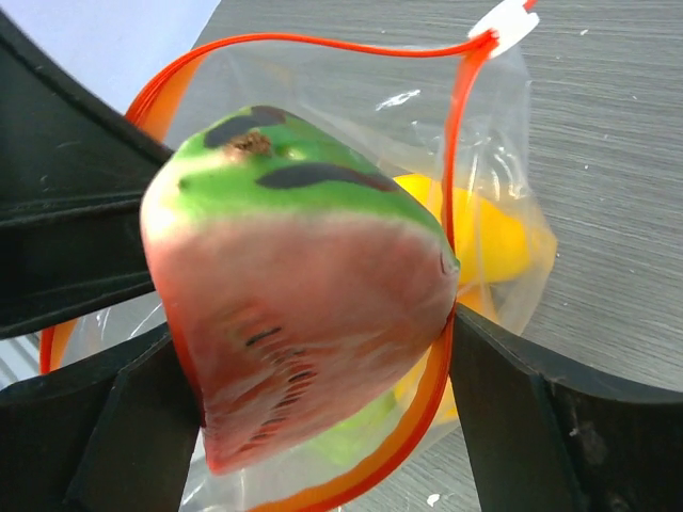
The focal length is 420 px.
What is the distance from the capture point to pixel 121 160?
10.4 centimetres

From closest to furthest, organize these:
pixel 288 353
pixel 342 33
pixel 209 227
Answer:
pixel 209 227
pixel 288 353
pixel 342 33

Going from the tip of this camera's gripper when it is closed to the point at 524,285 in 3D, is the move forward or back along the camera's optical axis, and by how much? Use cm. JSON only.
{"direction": "forward", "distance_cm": 14.2}

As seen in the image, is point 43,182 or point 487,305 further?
point 487,305

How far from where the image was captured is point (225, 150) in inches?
3.23

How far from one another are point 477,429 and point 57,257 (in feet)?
0.385

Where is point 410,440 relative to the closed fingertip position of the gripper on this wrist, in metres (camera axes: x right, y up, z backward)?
(0.030, -0.049, -0.007)

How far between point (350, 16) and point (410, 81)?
0.130 metres

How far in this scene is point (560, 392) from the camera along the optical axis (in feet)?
0.239

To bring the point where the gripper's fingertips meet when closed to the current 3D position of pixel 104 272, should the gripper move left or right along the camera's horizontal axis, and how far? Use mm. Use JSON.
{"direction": "left", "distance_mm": 57}

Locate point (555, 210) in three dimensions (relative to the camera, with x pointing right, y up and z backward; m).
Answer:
(0.160, 0.037, -0.304)

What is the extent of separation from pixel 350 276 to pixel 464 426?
6.8 cm

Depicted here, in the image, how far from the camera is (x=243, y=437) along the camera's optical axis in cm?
12.6

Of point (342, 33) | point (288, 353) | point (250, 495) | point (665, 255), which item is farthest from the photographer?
point (342, 33)

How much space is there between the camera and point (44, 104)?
9.2 centimetres

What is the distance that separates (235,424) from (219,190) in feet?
0.233

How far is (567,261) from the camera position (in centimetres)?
29.0

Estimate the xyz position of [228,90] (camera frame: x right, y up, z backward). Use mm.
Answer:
(-130, 207, -506)

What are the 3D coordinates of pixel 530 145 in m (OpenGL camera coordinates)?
(0.153, 0.091, -0.327)

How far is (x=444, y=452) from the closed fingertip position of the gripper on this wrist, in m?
0.192

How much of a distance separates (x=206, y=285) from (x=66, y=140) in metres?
0.052

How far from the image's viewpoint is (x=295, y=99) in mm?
453

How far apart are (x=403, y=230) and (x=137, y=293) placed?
0.071m

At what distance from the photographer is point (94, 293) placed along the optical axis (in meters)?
0.103

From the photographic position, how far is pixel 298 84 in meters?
0.459

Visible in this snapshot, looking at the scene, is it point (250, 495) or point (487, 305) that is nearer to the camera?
point (487, 305)
